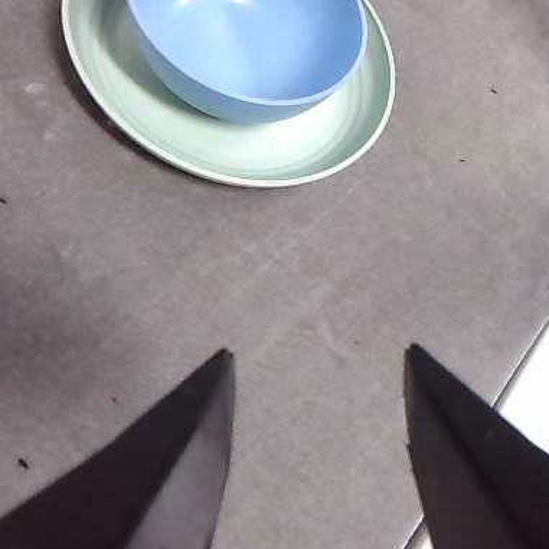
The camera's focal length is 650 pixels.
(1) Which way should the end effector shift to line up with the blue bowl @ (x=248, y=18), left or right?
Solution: left
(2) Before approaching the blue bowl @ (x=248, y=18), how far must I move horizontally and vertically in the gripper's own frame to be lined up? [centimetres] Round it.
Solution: left by 5 cm and up by 4 cm
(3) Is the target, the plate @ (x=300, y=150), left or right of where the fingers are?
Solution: left
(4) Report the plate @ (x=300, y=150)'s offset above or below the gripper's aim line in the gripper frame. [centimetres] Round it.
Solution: down by 3 cm
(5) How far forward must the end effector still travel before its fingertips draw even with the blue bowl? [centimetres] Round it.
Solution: about 34 cm
